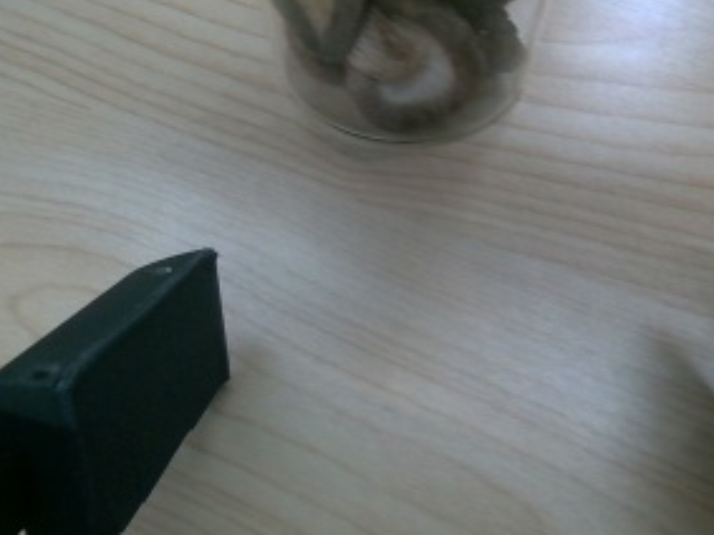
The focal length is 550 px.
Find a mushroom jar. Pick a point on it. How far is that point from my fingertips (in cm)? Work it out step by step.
Where the fingertips would meet: at (478, 263), depth ≈ 11.2 cm
Mushroom jar: at (407, 3), depth ≈ 10.2 cm
Ahead = object depth - fingertip depth = 10.2 - 11.2 = -1.0 cm
Right of the fingertips ≈ -1.4 cm
Down from the fingertips ≈ -4.9 cm
Distance = √(ahead² + right² + down²) = √((-1.0)² + (-1.4)² + (-4.9)²) = 5.2 cm
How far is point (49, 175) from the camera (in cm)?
11.8
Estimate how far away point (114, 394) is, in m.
0.059
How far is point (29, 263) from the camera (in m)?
0.107
